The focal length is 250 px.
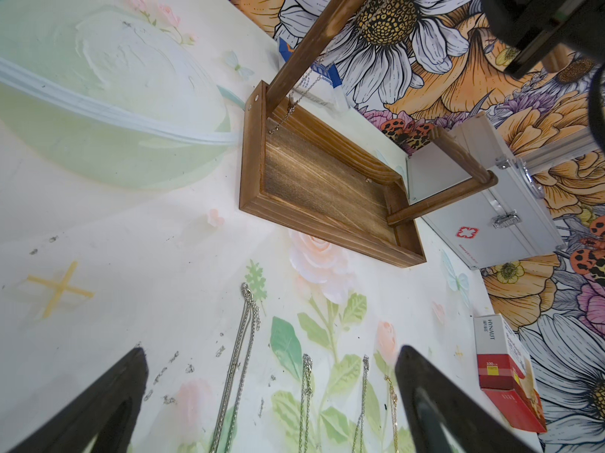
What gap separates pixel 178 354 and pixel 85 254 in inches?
3.45

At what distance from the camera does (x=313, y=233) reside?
0.296 m

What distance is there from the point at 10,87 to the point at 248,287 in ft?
0.724

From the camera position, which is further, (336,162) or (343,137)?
(336,162)

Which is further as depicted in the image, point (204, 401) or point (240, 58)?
point (240, 58)

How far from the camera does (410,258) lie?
1.296ft

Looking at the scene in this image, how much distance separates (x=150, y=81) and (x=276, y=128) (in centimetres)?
15.1

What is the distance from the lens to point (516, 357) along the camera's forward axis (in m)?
0.491

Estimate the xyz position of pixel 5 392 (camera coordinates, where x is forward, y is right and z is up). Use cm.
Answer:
(11.2, -14.6, -7.7)

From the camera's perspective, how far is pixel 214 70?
0.298 m

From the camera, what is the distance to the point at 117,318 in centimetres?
15.2

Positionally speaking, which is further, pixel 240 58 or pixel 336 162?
pixel 336 162

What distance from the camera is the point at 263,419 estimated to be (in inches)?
7.72

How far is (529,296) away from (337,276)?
630 millimetres

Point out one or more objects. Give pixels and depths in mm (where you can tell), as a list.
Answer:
- brown wooden jewelry display stand (324, 188): 359 mm
- thin silver necklace (306, 84)

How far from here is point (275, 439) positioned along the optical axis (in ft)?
0.647

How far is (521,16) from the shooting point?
0.597 ft

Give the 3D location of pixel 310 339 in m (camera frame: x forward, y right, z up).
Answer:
(0.254, 0.006, -0.103)
